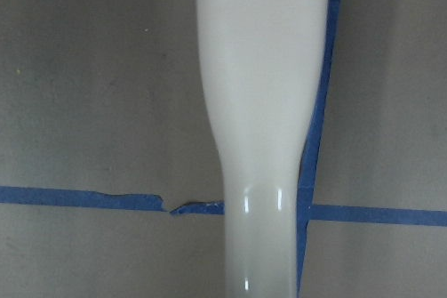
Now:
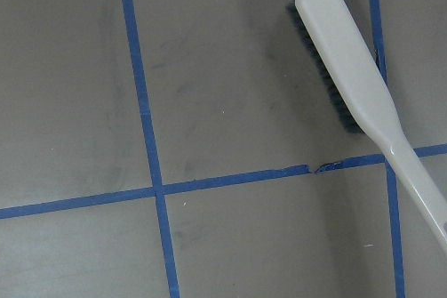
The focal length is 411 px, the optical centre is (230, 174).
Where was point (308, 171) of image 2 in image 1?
[161, 207]
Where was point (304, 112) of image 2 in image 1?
[170, 105]
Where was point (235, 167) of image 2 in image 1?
[30, 175]
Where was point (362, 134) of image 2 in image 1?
hidden
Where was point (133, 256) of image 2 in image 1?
out of view
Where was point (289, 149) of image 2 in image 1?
[132, 163]
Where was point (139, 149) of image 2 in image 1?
out of view
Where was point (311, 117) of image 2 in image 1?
[182, 118]
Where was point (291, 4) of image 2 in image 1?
out of view
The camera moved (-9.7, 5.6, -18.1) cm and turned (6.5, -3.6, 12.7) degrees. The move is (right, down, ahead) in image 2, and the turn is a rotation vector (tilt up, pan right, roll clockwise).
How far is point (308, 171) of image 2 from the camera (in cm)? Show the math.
In image 1: (161, 207)
Lens distortion: small
With the camera's turn undone = (161, 207) rotated by (-6.5, 3.6, -12.7) degrees = (200, 266)
Disparity in x = 200 − 308 = -108 px
Pixels from centre = 200 − 230 = -30 px
Depth = (focal length × move right − pixels from centre × move ahead) ÷ disparity = (411 × (-9.7) − (-30) × (-18.1)) ÷ (-108) = (-3986.7 − 543) ÷ (-108) = -4529.7 ÷ (-108) = 41.9 cm
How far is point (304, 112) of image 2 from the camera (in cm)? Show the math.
In image 1: (170, 105)
Lens distortion: small
With the camera's turn undone = (170, 105) rotated by (-6.5, 3.6, -12.7) degrees = (188, 164)
Disparity in x = 188 − 304 = -116 px
Pixels from centre = 188 − 230 = -42 px
Depth = (focal length × move right − pixels from centre × move ahead) ÷ disparity = (411 × (-9.7) − (-42) × (-18.1)) ÷ (-116) = (-3986.7 − 760.2) ÷ (-116) = -4746.9 ÷ (-116) = 40.9 cm
